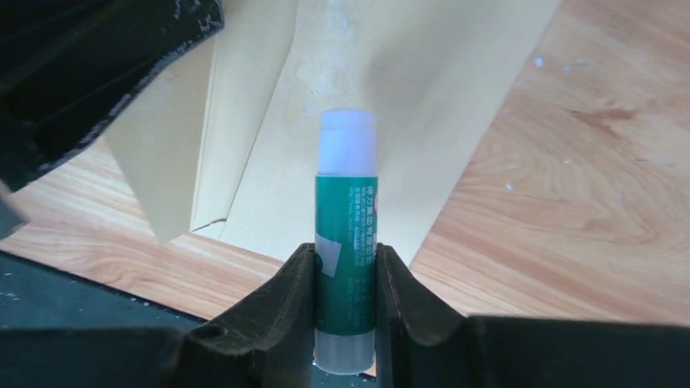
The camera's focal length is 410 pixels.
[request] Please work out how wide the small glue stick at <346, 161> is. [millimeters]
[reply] 18 mm
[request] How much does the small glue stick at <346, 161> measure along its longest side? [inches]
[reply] 3.1 in
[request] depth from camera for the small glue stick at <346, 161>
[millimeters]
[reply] 119 mm
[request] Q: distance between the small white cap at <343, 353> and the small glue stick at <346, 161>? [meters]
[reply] 0.057 m
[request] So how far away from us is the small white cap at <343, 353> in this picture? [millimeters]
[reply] 122 mm
